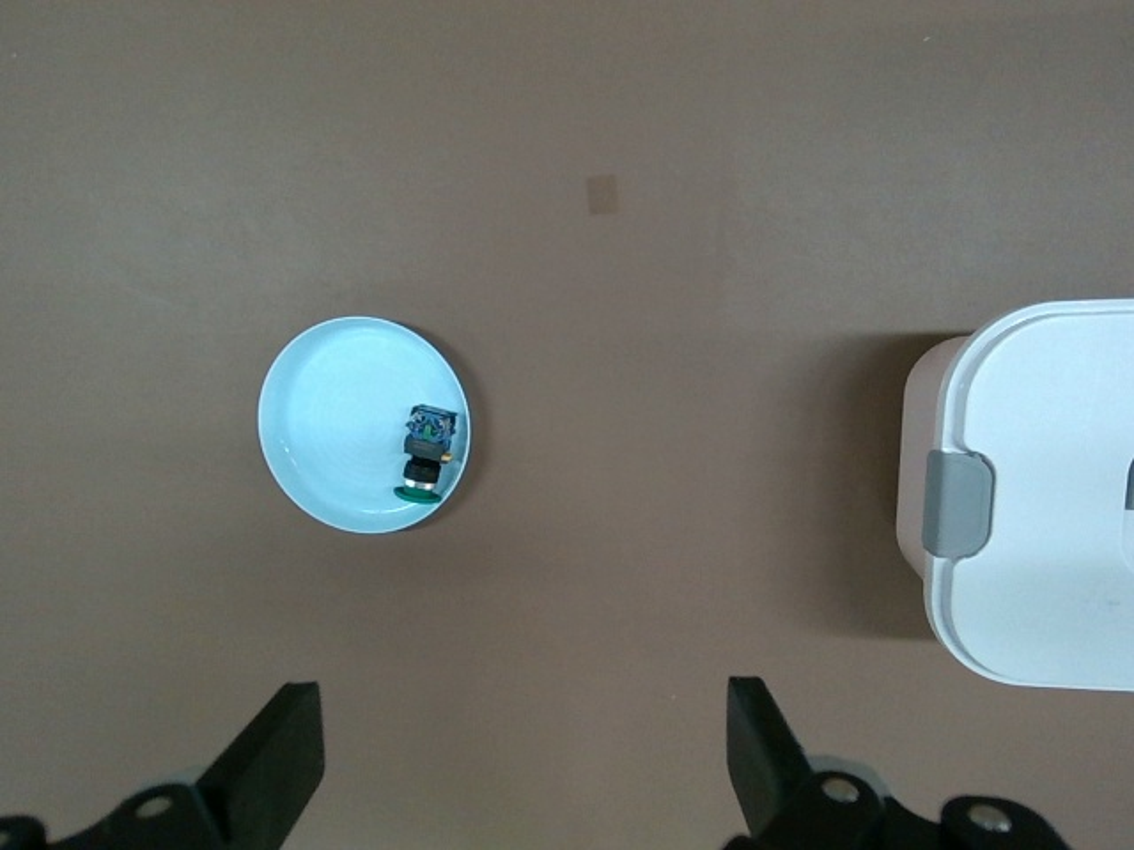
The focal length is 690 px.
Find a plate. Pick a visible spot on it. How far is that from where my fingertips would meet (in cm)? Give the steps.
Where the fingertips would meet: pixel (529, 692), depth ≈ 16.4 cm
Plate: pixel (344, 385), depth ≈ 59.1 cm
Forward = object depth − fingertip depth = 59.1 − 16.4 = 42.7 cm
Right of the fingertips ≈ -18.6 cm
Down from the fingertips ≈ -10.3 cm
Distance = √(forward² + right² + down²) = √(42.7² + (-18.6)² + (-10.3)²) = 47.7 cm
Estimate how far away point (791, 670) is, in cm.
59.1
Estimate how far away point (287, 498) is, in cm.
61.5
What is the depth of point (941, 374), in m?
0.418
